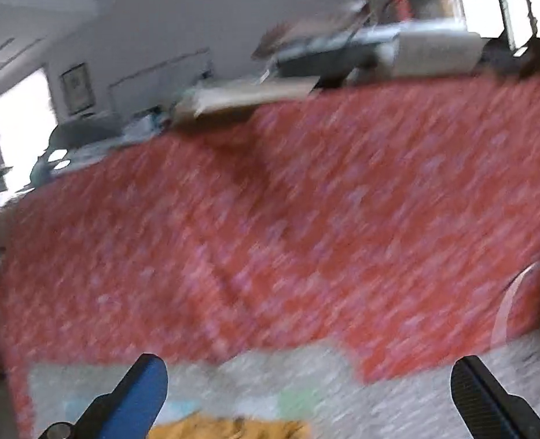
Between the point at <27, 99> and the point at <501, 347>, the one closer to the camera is the point at <501, 347>.
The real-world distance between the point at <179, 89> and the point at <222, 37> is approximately 0.68 metres.
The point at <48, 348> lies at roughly 0.71 metres from the camera.
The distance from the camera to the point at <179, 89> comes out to 3.44 metres.
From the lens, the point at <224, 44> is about 3.25 metres away.
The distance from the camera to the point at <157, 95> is 3.49 metres.
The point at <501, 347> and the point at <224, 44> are 3.49 metres apart.
